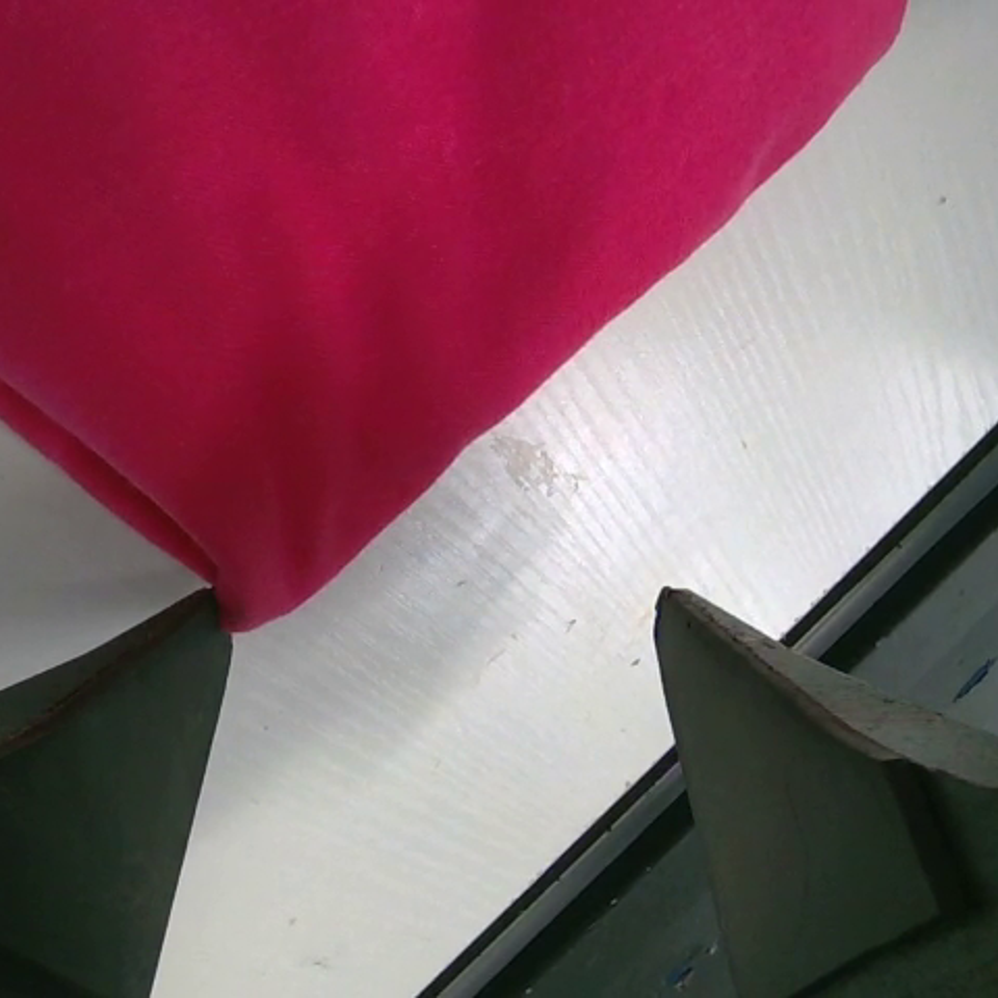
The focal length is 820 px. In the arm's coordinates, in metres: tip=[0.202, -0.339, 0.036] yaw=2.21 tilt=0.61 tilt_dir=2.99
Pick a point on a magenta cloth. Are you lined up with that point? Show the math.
Magenta cloth: at (248, 250)
Spot straight below the gripper: (393, 552)
Gap right in the image: about -0.027 m
Gap up in the image: about 0.064 m
Image right, in the arm's axes = (cos(yaw), sin(yaw)) = (cos(2.21), sin(2.21)) = (-0.597, 0.803)
Image up, in the arm's axes = (-sin(yaw), cos(yaw)) = (-0.803, -0.597)
Move = gap right * image right + gap up * image up = -0.027 * (-0.597, 0.803) + 0.064 * (-0.803, -0.597) = (-0.035, -0.060) m
Target = tip + move = (0.202, -0.339) + (-0.035, -0.060) = (0.167, -0.399) m
Distance to move = sqrt((-0.035)^2 + (-0.060)^2) = 0.069 m
Lined up (within 0.02 m)? 0.069 >= 0.02, so no
